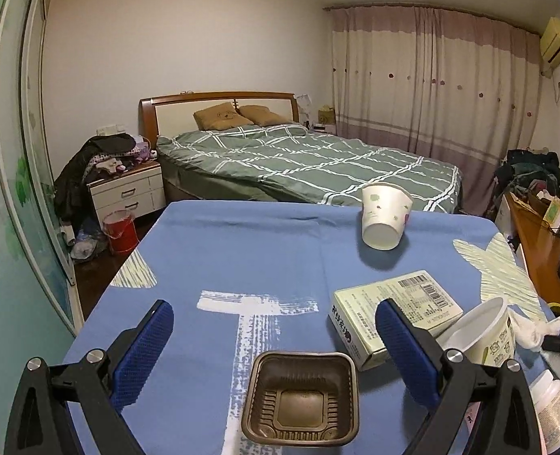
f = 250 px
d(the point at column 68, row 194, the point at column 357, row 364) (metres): 1.96
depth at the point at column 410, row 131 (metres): 2.63
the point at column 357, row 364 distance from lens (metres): 0.17
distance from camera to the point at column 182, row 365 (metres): 0.17
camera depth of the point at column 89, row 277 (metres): 1.30
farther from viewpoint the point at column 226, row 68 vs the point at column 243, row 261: point at column 226, row 68
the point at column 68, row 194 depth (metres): 1.29
